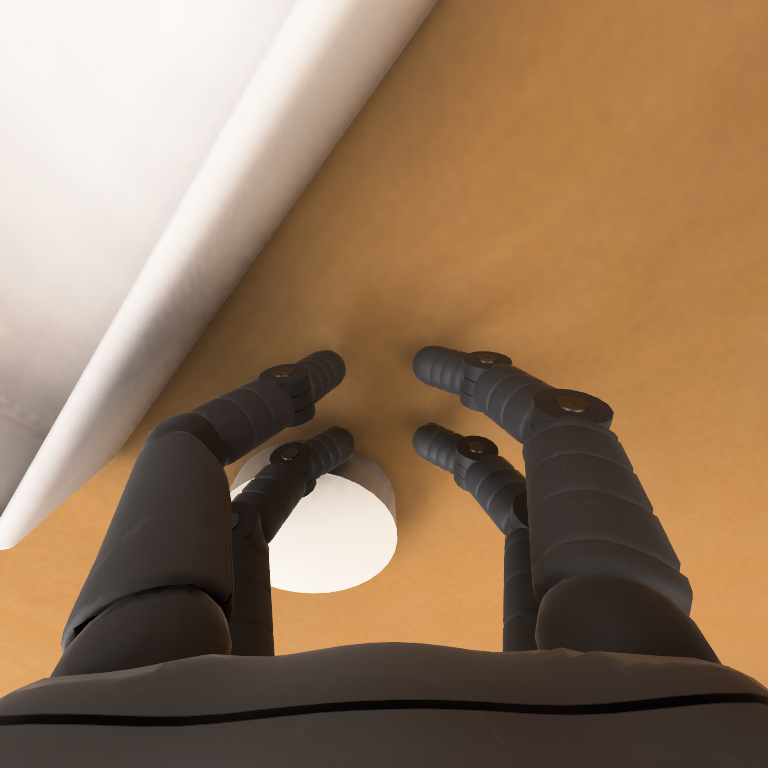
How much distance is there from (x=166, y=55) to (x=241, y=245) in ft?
0.189

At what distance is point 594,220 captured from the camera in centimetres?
11.7

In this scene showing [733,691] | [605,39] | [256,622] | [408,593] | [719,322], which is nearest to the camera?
[733,691]

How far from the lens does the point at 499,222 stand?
4.61 inches

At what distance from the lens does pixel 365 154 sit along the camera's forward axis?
10.7cm

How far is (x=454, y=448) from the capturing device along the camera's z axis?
126 millimetres

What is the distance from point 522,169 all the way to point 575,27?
36mm

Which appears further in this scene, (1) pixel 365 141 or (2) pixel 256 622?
(1) pixel 365 141

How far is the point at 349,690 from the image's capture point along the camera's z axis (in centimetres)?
2.8

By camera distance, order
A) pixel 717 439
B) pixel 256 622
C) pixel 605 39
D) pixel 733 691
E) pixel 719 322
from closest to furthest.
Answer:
pixel 733 691 → pixel 256 622 → pixel 605 39 → pixel 719 322 → pixel 717 439

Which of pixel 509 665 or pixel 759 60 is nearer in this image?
pixel 509 665

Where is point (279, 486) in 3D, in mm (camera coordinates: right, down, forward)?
(-36, 35, 110)

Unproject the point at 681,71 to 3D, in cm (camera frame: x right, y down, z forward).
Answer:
(9.2, -9.7, 9.9)

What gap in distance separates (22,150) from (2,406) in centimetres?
10.5

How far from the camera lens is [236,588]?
3.05 inches

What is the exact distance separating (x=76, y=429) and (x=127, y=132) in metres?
0.091

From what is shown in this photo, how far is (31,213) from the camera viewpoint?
10.8cm

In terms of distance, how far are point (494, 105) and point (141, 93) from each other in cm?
10.8

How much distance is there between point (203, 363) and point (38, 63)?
0.322ft

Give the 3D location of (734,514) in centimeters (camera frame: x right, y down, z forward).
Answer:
(20.7, 7.7, 18.9)

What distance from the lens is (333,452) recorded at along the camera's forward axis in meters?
0.131

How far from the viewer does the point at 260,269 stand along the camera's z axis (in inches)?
4.85
